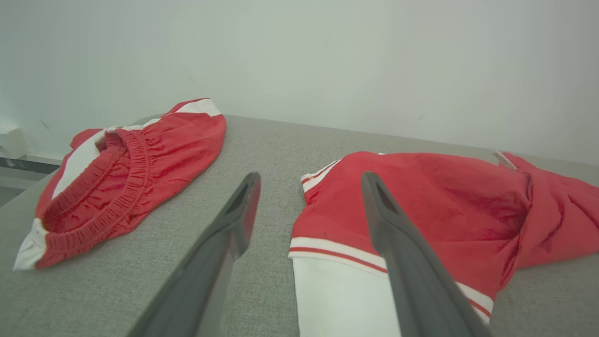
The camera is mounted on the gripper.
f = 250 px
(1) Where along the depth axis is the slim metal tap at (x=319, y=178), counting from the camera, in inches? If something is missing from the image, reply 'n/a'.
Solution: n/a
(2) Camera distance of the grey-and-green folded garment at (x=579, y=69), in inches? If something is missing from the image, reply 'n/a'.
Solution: n/a
